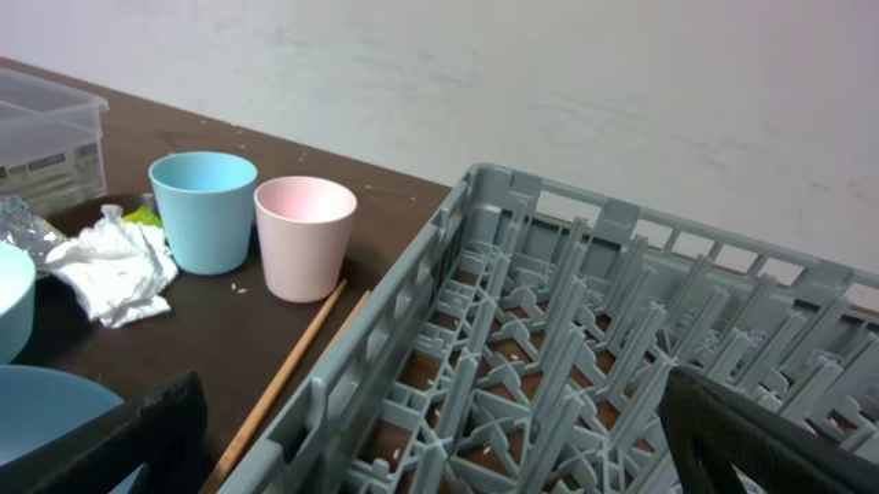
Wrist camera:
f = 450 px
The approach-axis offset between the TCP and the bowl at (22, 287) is fifteen centimetres.
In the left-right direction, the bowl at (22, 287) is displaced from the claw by twenty-four centimetres to the left.
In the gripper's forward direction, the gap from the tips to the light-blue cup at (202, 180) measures twenty-nine centimetres.
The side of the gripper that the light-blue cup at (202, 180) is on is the left.
